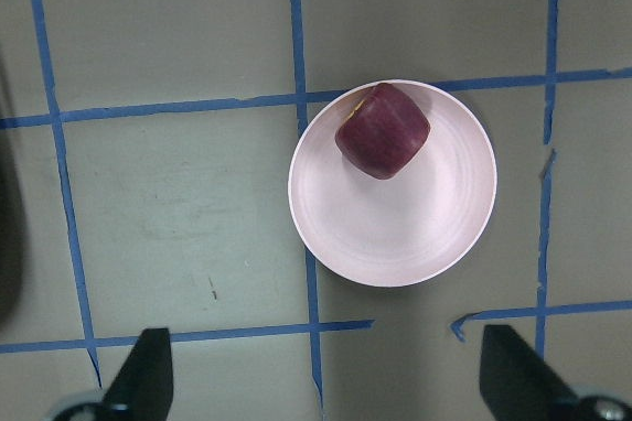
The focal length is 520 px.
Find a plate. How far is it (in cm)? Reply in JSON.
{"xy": [387, 233], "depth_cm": 51.3}
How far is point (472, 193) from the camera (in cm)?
49.7
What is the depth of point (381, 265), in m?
0.514
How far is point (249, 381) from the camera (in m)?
0.553
